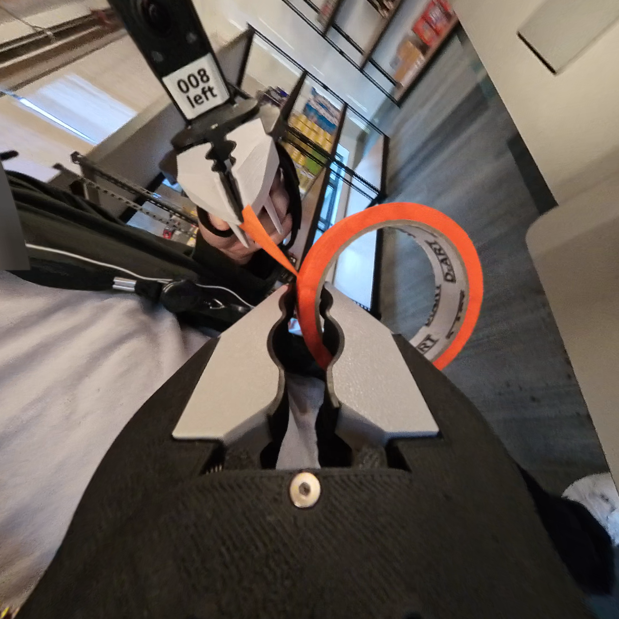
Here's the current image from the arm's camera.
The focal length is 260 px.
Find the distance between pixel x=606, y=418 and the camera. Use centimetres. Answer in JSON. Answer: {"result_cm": 18.1}
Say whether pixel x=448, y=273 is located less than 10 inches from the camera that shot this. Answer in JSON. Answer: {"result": true}
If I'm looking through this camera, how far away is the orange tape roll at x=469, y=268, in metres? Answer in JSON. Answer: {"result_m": 0.130}
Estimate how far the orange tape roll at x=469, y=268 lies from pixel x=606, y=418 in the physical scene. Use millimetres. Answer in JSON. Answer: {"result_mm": 167}
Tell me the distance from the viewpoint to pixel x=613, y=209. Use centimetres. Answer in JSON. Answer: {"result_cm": 22.8}
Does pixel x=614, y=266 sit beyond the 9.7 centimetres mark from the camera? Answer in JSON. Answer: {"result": true}
